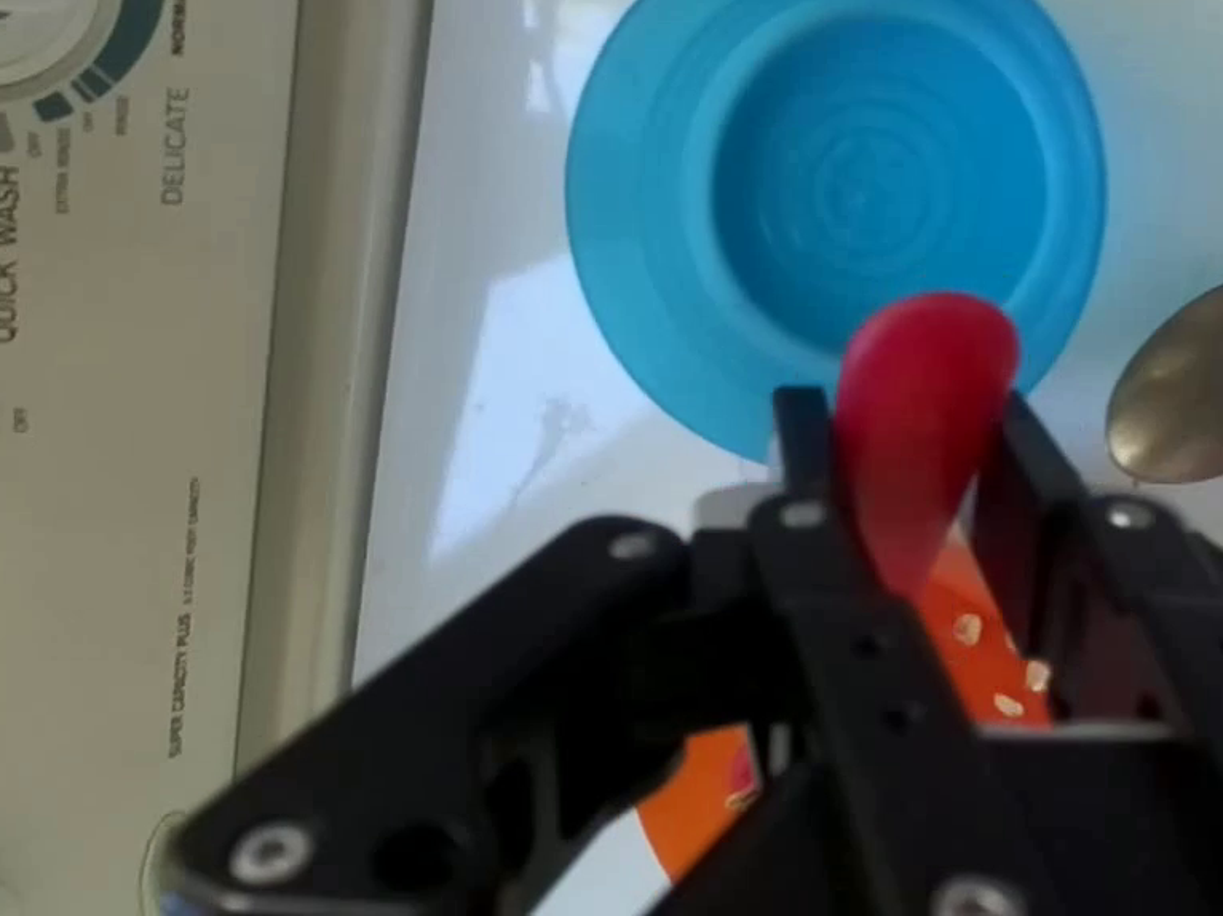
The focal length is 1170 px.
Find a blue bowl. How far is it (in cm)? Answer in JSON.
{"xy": [837, 160], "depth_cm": 28.5}
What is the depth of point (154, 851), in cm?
38.5
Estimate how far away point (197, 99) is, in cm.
32.1
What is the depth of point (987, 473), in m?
0.156
